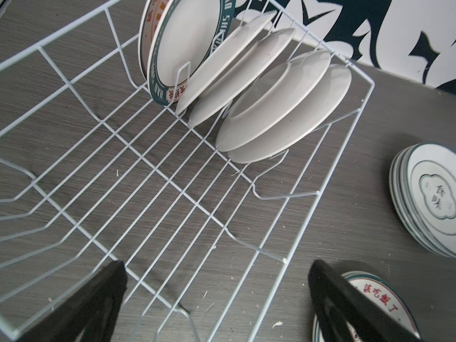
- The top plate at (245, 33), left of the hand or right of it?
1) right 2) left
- 1
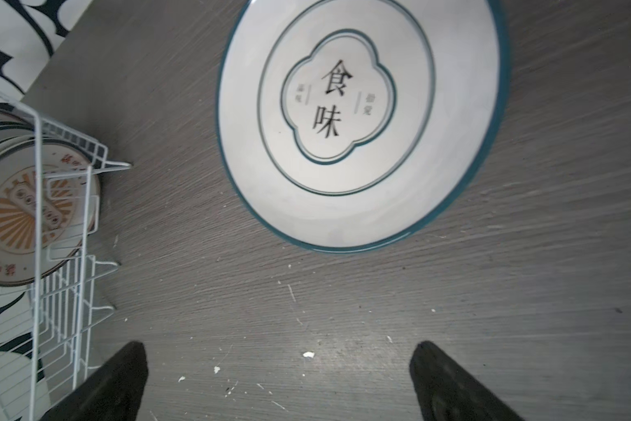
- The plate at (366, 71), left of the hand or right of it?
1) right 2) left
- 1
